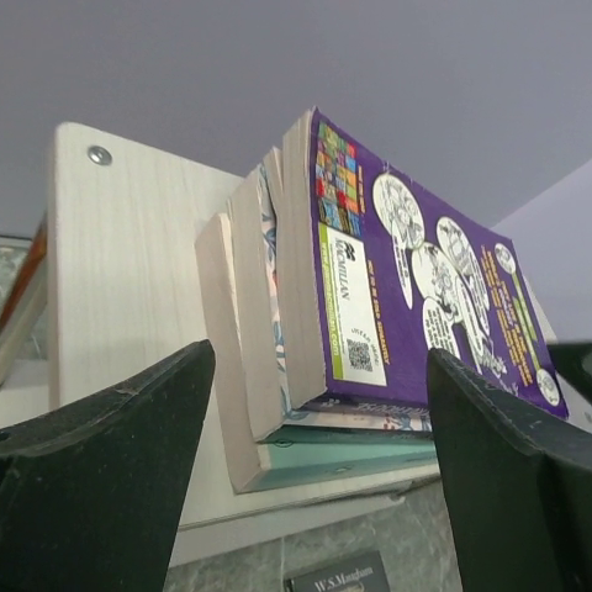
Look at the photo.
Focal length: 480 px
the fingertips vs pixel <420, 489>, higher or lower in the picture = higher
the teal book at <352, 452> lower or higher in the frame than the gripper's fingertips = lower
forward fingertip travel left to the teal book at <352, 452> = 0.6 cm
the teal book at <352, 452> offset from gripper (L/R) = 1.3 cm right
